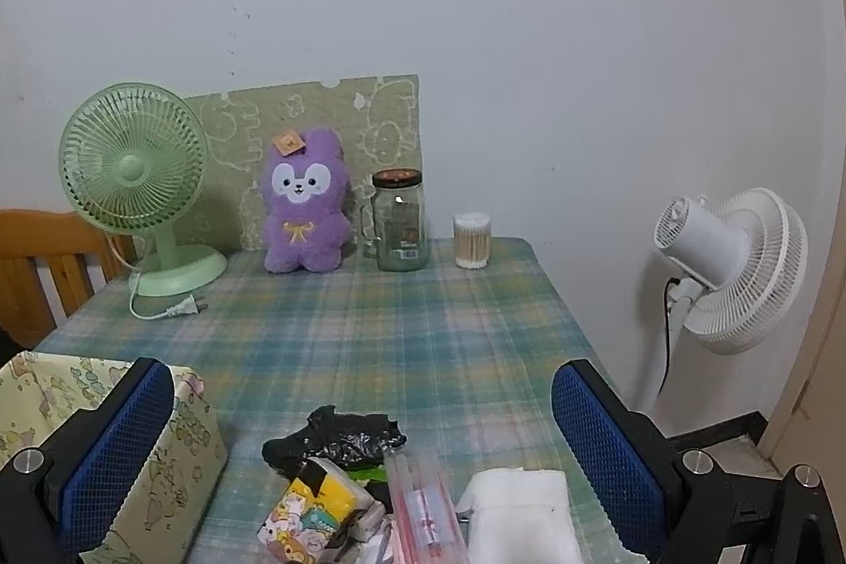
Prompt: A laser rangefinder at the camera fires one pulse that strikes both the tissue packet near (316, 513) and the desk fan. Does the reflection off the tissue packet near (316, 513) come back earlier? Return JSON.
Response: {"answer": "yes"}

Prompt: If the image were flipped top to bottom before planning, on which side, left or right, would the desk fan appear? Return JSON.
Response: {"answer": "left"}

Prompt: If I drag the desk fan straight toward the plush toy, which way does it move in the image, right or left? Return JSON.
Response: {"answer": "right"}

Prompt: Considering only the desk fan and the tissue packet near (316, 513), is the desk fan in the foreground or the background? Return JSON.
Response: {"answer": "the background"}

